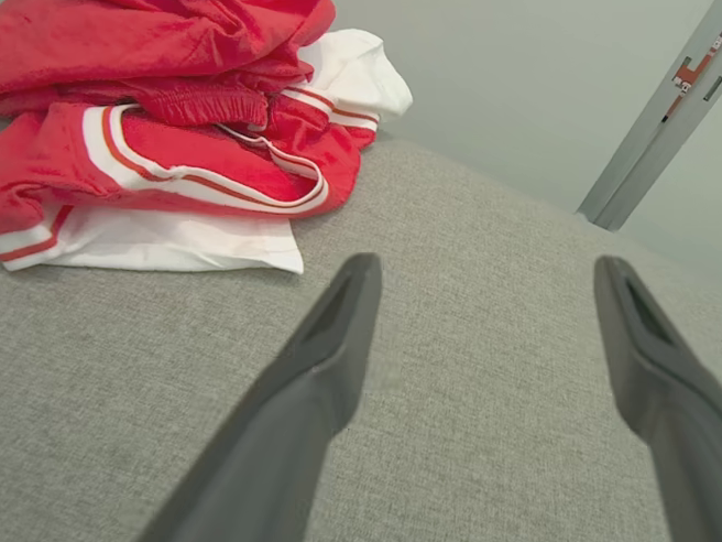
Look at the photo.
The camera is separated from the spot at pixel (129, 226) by 26.8 cm.
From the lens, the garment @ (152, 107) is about 30.6 cm away.
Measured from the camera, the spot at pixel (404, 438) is 23.6 cm away.
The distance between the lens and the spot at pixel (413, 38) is 69.1 cm.
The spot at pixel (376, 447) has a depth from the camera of 23.0 cm.
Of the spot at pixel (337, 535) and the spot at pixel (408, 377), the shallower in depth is the spot at pixel (337, 535).
